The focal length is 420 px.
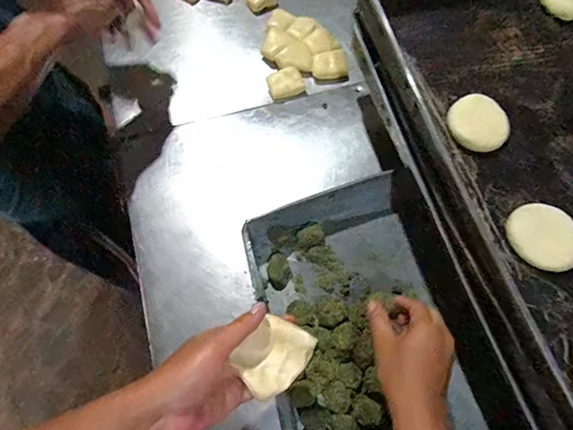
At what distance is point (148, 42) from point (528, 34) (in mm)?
556

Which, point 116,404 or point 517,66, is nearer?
point 116,404

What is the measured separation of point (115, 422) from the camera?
1.112 ft

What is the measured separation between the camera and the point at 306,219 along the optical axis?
1.890ft

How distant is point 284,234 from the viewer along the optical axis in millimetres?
579

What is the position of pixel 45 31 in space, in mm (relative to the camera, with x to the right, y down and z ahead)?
(-263, -200, 460)

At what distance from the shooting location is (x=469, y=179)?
1.524 ft

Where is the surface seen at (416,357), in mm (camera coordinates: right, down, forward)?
(127, 140, 411)

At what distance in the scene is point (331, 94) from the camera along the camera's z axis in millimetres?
691

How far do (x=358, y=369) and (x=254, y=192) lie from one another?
0.293 m

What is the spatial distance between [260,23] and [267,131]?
222 mm

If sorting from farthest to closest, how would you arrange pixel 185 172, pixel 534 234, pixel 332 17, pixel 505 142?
pixel 332 17
pixel 185 172
pixel 505 142
pixel 534 234

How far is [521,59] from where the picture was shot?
1.777 ft

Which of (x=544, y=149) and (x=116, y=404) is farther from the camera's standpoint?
(x=544, y=149)

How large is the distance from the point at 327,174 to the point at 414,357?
32.5 centimetres

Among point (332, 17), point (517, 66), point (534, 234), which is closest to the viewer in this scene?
point (534, 234)

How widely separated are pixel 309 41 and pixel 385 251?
37.7 centimetres

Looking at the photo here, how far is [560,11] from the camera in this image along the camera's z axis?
0.563 metres

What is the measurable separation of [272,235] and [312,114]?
22.4cm

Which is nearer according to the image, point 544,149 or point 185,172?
point 544,149

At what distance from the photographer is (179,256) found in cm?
60.7

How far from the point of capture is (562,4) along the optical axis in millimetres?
559

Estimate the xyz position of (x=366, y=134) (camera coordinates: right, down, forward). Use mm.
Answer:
(127, -127, 668)
